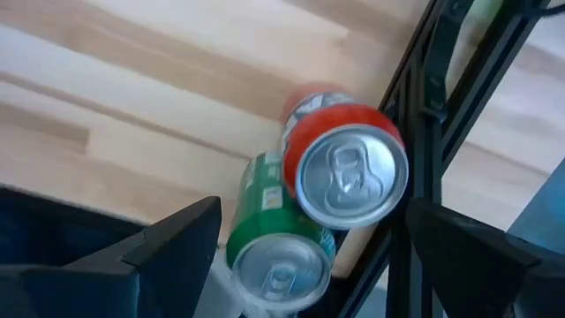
From the camera's view, to catch the green soda can at (281, 246) before it topples sideways into the black frame rail at (434, 118), put the support on its right or left side?
Answer:
Right.
If the arm swaps the places of the green soda can at (281, 246) and the black frame rail at (434, 118), which way does the black frame rail at (434, 118) travel in the image, left or right?
Answer:
Left.
